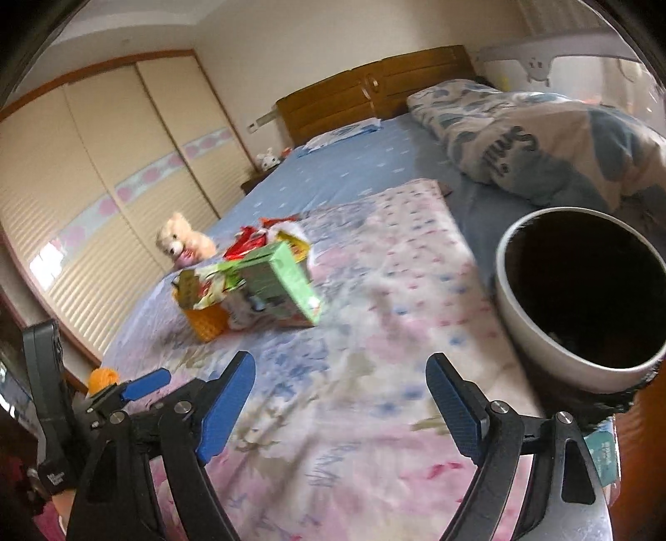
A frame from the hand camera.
Point (393,127) further away than point (134,262)? (yes/no)
Yes.
By what amount is point (250,78) deeper than point (277,341)?
1.53 meters.
Depth estimate for point (118,265), please.
1.13 meters.
Is point (162,164) more distant from the camera than 3.5 meters? (yes/no)
No.
Estimate the real-world distance between point (118,265) and point (393,127).
1.96 meters.
How far back from the lens is point (528,234)?
0.21 meters.
Roughly how far is point (250,78) from point (134,262) in the actual scene?
2.00 meters.
